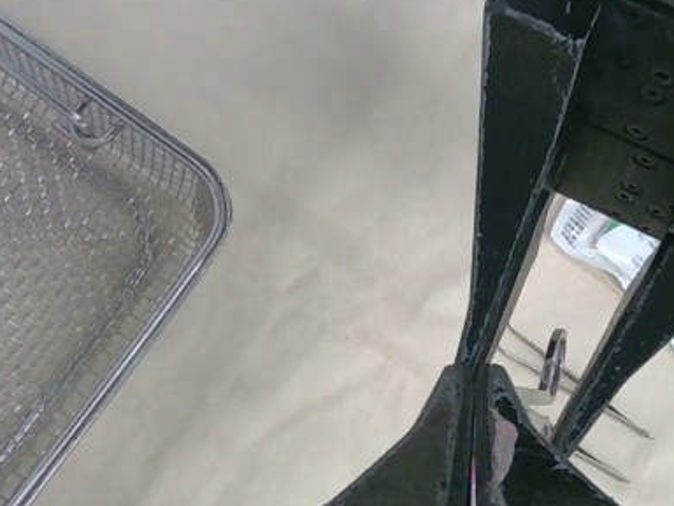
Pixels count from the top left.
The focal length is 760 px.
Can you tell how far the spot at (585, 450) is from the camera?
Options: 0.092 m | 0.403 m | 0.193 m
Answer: 0.403 m
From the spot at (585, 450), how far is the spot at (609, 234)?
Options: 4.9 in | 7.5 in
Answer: 4.9 in
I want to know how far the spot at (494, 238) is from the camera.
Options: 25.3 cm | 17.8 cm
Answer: 17.8 cm
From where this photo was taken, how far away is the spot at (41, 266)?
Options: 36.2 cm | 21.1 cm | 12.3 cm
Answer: 36.2 cm
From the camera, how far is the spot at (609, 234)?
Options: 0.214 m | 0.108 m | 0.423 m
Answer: 0.423 m
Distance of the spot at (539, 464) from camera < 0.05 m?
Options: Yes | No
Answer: No
